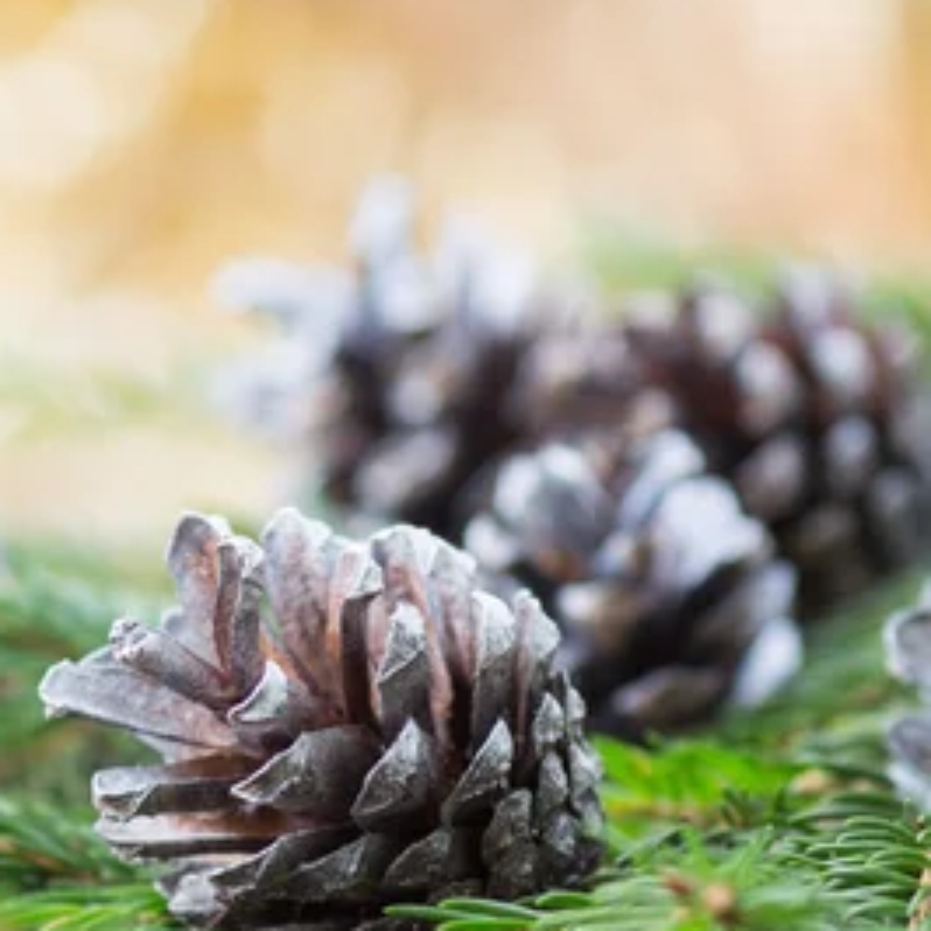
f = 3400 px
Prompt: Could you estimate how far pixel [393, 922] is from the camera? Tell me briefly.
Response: That's 316 millimeters.

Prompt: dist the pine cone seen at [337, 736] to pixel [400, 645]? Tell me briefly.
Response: I'd say 10 millimeters.

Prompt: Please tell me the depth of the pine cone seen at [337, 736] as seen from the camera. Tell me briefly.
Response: Maybe 310 millimeters.

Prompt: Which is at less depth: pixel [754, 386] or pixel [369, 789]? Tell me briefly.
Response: Pixel [369, 789] is closer.

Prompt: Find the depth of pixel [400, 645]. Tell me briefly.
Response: It's 309 millimeters away.

